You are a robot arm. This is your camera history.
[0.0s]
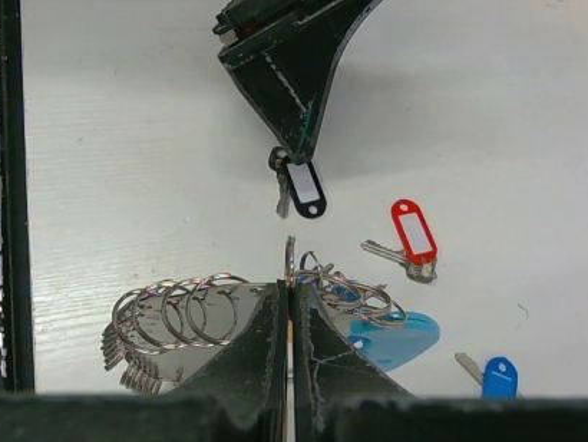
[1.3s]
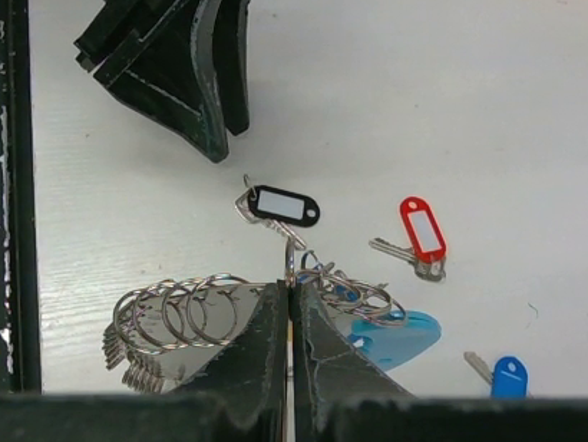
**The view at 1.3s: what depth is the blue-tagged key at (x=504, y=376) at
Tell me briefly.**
The camera sees the blue-tagged key at (x=504, y=376) at a depth of 13.4 inches.

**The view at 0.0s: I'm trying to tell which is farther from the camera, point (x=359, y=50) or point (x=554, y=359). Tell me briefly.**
Between point (x=359, y=50) and point (x=554, y=359), the object deeper in the scene is point (x=359, y=50).

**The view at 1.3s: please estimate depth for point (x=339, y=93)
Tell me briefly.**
The z-distance from the camera to point (x=339, y=93) is 16.1 inches.

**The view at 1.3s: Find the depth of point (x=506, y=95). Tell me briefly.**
Seen from the camera, point (x=506, y=95) lies at a depth of 17.3 inches.

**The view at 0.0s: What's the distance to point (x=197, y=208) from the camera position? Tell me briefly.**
The z-distance from the camera to point (x=197, y=208) is 14.0 inches.

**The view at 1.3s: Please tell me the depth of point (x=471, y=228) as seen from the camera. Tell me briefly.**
The z-distance from the camera to point (x=471, y=228) is 15.1 inches.

